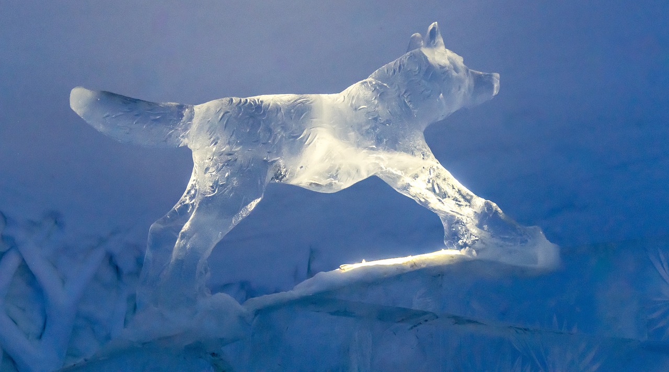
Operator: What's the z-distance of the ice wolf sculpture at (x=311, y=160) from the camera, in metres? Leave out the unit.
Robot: 2.255
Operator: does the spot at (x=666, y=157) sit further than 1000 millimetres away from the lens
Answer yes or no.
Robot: Yes.
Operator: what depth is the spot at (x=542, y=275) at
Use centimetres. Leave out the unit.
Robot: 227.0
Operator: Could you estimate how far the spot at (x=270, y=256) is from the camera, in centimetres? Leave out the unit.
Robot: 271.0
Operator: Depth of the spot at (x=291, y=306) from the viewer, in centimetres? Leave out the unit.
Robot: 210.6
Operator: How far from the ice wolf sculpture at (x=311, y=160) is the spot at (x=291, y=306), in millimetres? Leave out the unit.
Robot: 442
